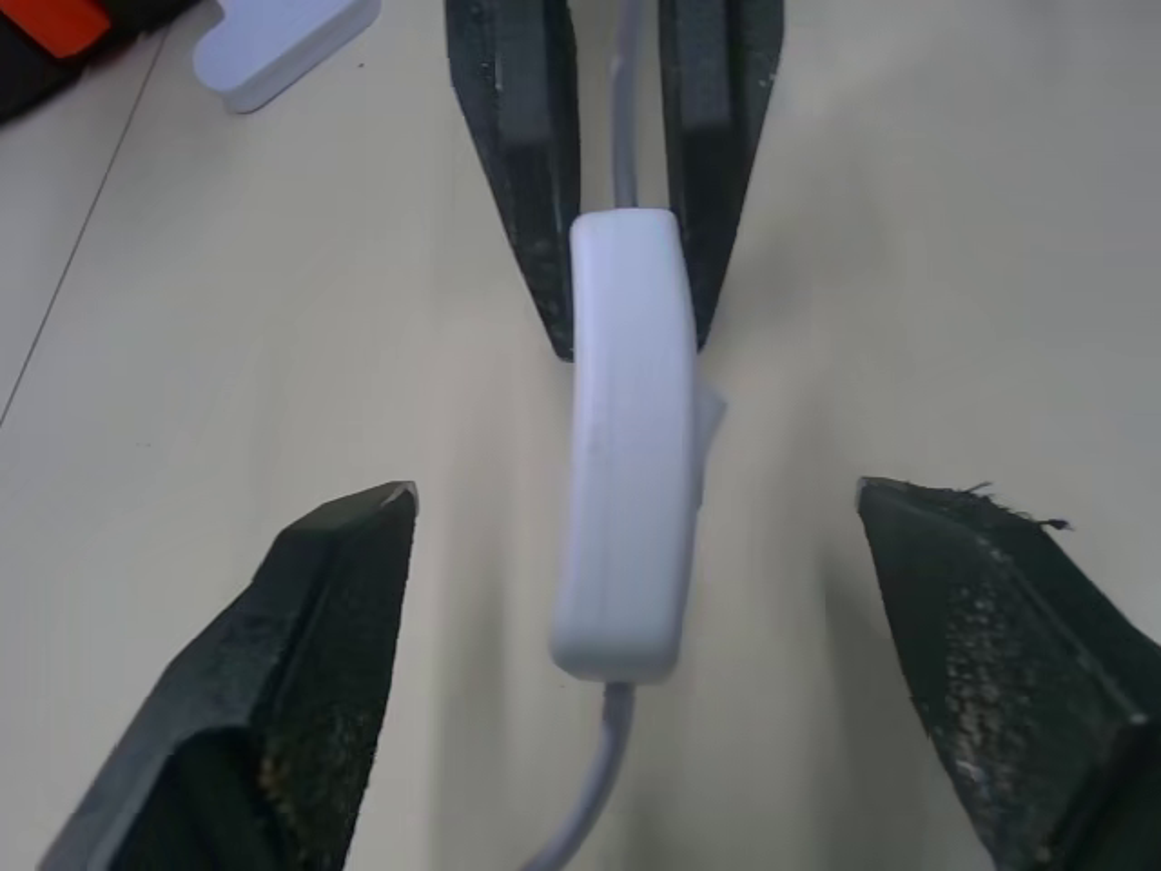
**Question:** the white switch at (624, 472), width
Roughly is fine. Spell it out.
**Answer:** fifteen millimetres

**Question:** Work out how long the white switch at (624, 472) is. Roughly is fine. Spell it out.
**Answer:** fifty-nine millimetres

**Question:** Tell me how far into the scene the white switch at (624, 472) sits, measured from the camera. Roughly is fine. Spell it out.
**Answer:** eighty-two millimetres

